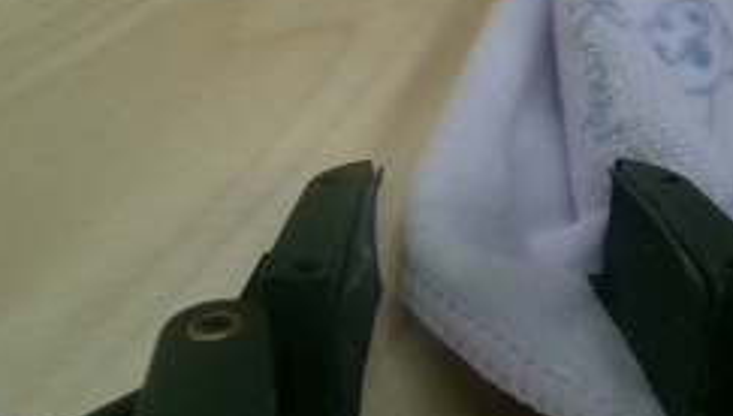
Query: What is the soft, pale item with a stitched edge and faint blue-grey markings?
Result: A cloth, likely a towel
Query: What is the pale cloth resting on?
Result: The pale cloth is resting on a light wooden surface.
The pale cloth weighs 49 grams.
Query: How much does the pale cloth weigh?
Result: 49 grams
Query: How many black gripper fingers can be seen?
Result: Two black gripper fingers can be seen.
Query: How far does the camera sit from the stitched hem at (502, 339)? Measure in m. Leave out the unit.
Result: 0.086
